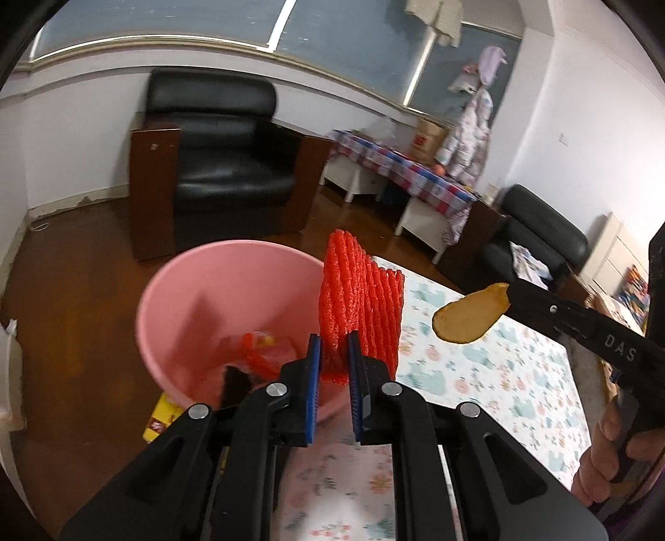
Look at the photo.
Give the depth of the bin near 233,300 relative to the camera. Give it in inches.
12.5
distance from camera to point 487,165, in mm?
1637
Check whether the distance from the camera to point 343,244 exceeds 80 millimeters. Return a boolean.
true
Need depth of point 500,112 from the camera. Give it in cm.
142.0
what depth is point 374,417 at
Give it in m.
0.071
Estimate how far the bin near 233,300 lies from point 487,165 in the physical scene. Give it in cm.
209.8
